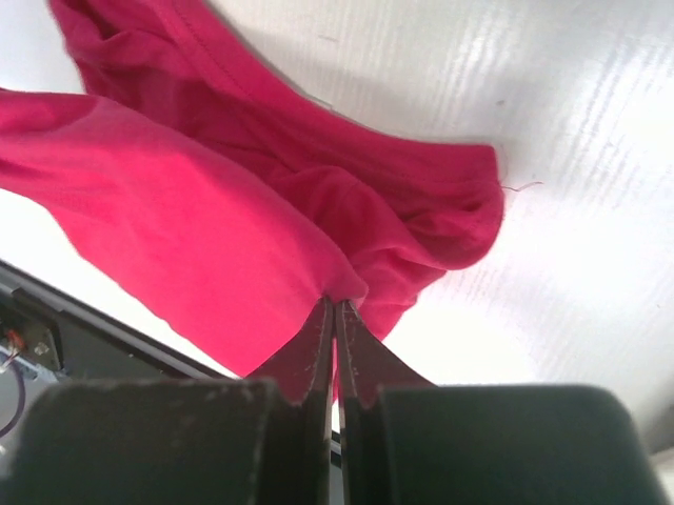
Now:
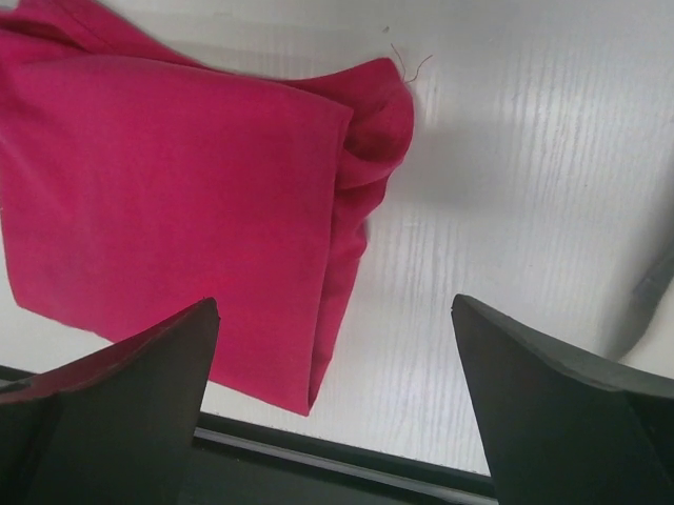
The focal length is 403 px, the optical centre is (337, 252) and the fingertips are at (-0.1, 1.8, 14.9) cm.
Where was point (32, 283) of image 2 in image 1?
[93, 246]
